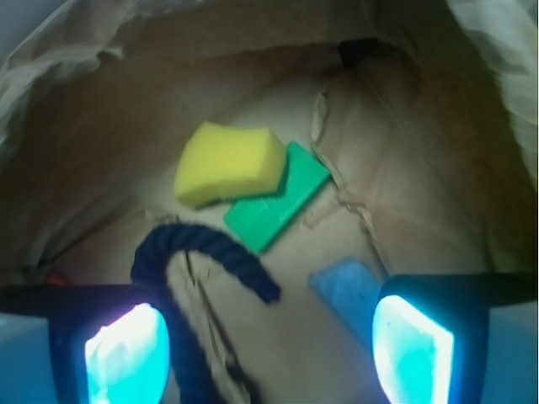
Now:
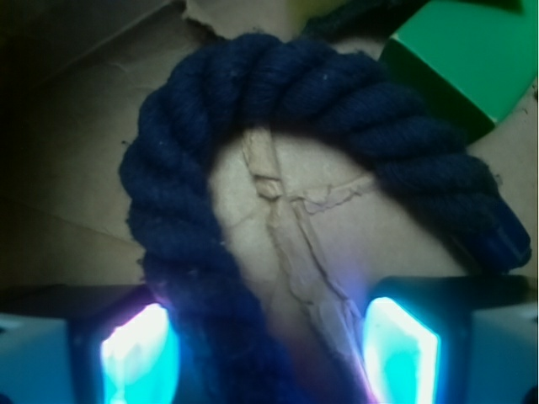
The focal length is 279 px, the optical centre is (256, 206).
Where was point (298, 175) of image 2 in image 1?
[197, 266]
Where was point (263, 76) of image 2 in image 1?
[175, 240]
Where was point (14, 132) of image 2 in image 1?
[83, 253]
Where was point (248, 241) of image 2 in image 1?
[180, 292]
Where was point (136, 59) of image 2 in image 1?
[130, 220]
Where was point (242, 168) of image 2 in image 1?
[177, 265]
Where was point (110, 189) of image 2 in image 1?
[128, 276]
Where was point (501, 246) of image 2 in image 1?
[265, 293]
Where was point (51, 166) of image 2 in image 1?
[102, 267]
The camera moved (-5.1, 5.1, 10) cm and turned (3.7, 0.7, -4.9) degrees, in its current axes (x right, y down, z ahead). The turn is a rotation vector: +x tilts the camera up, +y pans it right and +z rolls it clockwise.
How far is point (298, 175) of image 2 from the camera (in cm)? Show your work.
Same point in image 1: (197, 266)
Lens distortion: small
Without the rotation = (197, 266) rotated by (-3.7, -0.7, 4.9) degrees = (187, 280)
Parallax in x = 187 - 298 = -111 px
Pixels from centre = 187 - 256 = -69 px
Depth = (focal length * move right - pixels from centre * move ahead) / parallax = (279 * (-5.1) - (-69) * 10) / (-111) = (-1422.9 - (-690)) / (-111) = -732.9 / (-111) = 6.6 cm
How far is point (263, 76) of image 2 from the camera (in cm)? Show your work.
Same point in image 1: (175, 240)
Lens distortion: small
Without the rotation = (175, 240) rotated by (-3.7, -0.7, 4.9) degrees = (167, 251)
Parallax in y = 251 - 76 = 175 px
Pixels from centre = 251 - 206 = 45 px
Depth = (focal length * move down - pixels from centre * move ahead) / parallax = (279 * 5.1 - 45 * 10) / 175 = (1422.9 - 450) / 175 = 972.9 / 175 = 5.6 cm
